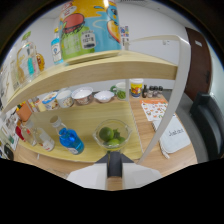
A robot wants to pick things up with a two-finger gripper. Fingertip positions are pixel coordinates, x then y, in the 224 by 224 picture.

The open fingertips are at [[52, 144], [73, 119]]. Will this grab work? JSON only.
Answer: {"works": true}

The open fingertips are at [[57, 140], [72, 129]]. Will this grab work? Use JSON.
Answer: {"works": false, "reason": "blocked"}

